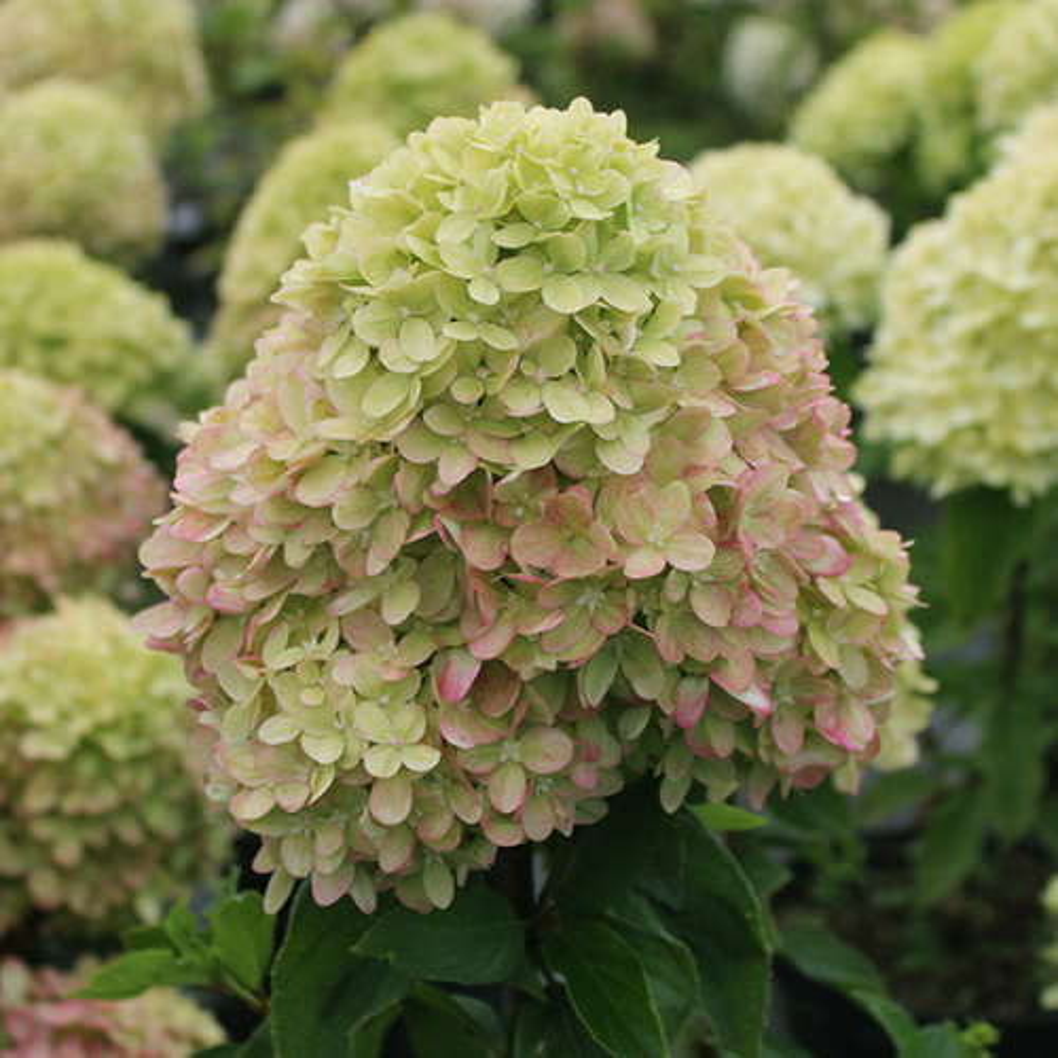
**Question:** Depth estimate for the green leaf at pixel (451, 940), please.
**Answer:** 516 mm

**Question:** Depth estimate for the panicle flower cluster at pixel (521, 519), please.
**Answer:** 486 mm

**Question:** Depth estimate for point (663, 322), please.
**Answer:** 494 mm

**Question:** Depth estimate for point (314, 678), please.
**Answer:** 492 mm

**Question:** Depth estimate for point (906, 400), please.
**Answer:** 754 mm

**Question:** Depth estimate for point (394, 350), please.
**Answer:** 486 mm

